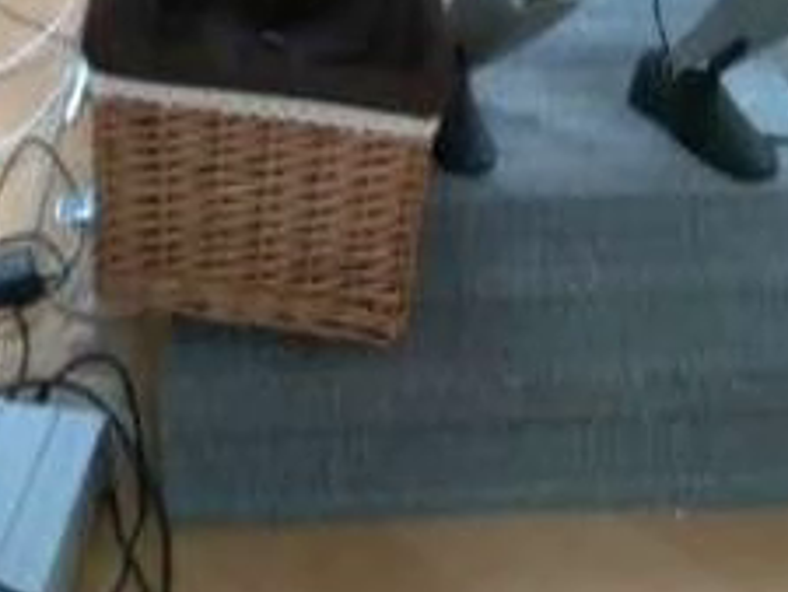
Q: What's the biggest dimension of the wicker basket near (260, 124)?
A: Lengthwise, the wicker basket near (260, 124) comes in at around 0.293 m.
